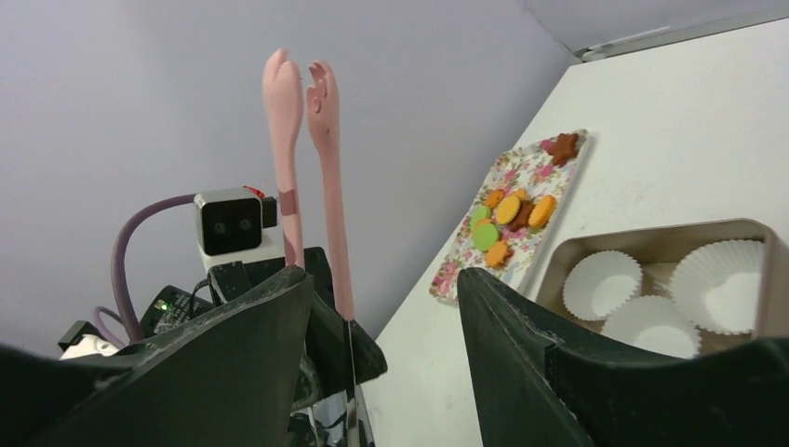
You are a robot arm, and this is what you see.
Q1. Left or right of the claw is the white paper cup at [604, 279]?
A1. Right

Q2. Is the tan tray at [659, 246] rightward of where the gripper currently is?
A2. Yes

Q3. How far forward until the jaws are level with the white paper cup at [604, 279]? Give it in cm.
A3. 14.0cm

